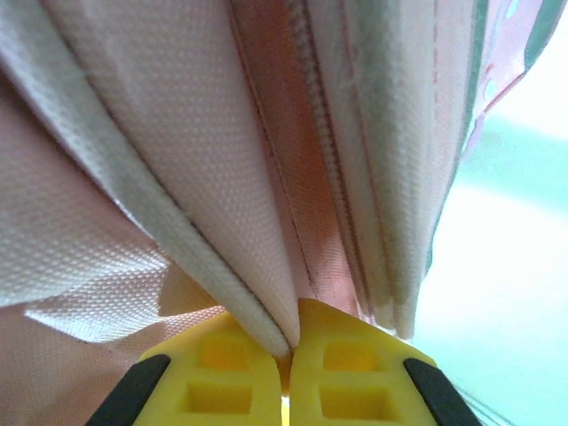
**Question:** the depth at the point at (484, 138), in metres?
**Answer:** 0.459 metres

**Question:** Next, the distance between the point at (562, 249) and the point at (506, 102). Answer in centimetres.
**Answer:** 22.2 centimetres

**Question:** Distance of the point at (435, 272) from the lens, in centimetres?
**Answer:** 65.5 centimetres

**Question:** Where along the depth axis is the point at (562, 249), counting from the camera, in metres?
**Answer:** 0.471 metres

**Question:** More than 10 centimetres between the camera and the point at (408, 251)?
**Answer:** no

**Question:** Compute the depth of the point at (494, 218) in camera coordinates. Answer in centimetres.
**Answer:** 51.3 centimetres

